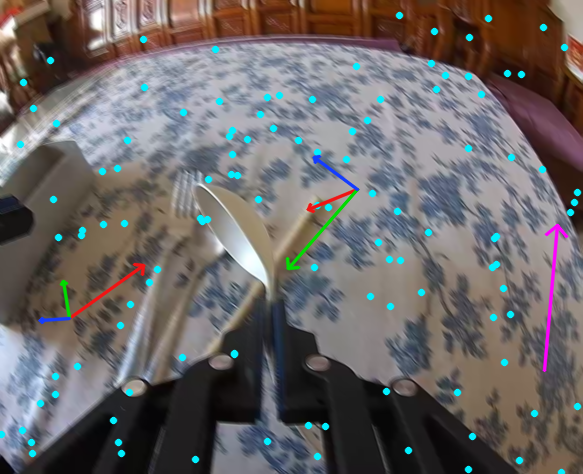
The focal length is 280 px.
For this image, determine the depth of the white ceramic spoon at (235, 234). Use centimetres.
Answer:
15.2 centimeters
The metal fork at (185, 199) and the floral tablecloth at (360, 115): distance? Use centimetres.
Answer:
22.2 centimeters
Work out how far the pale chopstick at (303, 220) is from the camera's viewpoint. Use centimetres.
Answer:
20.4 centimeters
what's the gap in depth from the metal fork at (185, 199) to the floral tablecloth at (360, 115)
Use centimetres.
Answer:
7.5 centimeters
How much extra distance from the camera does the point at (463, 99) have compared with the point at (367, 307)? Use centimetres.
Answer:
18.8 centimeters
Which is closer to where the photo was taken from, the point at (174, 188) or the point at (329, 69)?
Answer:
The point at (174, 188)
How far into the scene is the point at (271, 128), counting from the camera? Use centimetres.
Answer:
28.9 centimeters
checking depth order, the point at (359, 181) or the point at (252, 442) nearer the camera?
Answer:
The point at (252, 442)
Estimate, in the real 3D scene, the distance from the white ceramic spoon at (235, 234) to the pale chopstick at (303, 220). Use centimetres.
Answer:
6.6 centimeters
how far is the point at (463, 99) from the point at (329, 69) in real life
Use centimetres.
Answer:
23.3 centimeters
